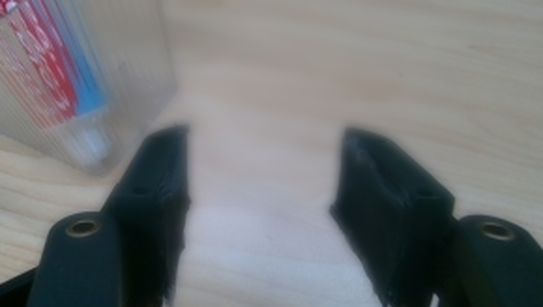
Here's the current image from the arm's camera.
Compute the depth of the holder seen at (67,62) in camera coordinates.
From the viewpoint of this photo, the holder seen at (67,62) is 16.0 centimeters away.

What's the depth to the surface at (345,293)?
The z-distance from the camera to the surface at (345,293) is 17.7 centimeters.

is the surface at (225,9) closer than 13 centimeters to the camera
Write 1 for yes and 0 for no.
0

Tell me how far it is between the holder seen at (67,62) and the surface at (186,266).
A string stretched from the holder seen at (67,62) to the surface at (186,266) would measure 10.3 centimeters.

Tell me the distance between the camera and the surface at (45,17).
The surface at (45,17) sits 14.1 centimeters from the camera.

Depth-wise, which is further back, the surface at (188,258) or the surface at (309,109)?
As for the surface at (188,258) and the surface at (309,109), the farther away is the surface at (309,109).

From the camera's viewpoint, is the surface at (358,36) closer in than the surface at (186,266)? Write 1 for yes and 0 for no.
0

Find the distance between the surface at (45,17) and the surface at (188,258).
The segment joining the surface at (45,17) and the surface at (188,258) has a length of 11.8 centimeters.

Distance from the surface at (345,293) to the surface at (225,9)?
The real-world distance between the surface at (225,9) and the surface at (345,293) is approximately 21.8 centimeters.

